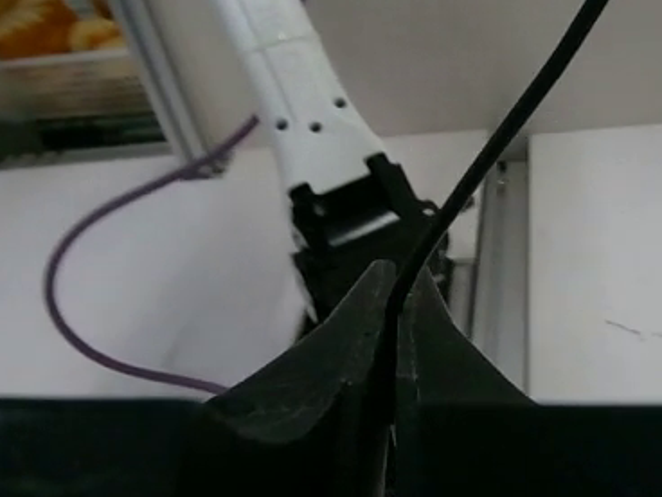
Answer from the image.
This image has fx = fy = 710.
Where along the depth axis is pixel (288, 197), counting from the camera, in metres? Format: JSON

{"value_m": 0.393}

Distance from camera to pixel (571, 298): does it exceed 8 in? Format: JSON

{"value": true}

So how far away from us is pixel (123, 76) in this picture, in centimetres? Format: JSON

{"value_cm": 86.7}

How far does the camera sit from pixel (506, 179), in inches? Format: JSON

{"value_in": 25.5}

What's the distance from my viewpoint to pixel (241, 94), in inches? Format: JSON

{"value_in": 28.1}

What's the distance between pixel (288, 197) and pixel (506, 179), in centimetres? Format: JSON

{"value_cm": 31.8}

